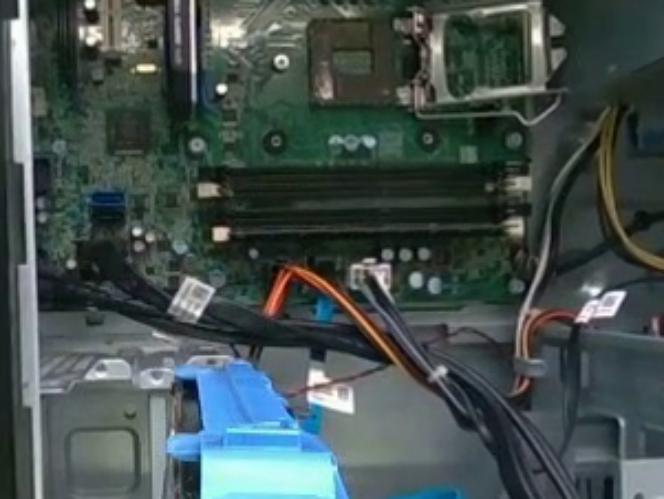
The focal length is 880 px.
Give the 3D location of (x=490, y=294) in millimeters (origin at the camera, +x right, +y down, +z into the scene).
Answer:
(77, 23, 454)

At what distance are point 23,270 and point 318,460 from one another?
0.171m

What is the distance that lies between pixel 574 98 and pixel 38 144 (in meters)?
0.253

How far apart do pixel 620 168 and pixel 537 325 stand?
3.97 inches

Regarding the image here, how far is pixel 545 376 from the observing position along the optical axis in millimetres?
427

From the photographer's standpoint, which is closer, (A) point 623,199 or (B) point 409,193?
(B) point 409,193

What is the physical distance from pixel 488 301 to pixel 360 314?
0.098m

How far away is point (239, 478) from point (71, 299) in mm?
278

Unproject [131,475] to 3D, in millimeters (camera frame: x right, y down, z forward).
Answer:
(-100, 114, 425)

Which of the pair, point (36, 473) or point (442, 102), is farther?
point (442, 102)

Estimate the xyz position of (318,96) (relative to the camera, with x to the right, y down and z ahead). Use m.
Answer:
(-0.008, -0.074, 0.434)

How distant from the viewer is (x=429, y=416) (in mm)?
463

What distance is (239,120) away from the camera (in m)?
0.429

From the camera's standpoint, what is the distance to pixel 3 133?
10.09 inches

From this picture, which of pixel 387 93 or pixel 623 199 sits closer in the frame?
pixel 387 93

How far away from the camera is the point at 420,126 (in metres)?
0.447

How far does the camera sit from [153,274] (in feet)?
1.366

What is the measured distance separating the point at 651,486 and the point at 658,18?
17.6cm

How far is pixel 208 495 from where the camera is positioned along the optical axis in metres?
0.108

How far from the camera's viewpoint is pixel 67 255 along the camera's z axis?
0.406 m

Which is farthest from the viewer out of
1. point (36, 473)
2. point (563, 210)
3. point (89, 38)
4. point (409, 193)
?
point (563, 210)

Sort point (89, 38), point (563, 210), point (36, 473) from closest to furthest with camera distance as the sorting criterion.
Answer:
1. point (36, 473)
2. point (89, 38)
3. point (563, 210)

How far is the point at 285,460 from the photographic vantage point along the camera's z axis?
0.119m
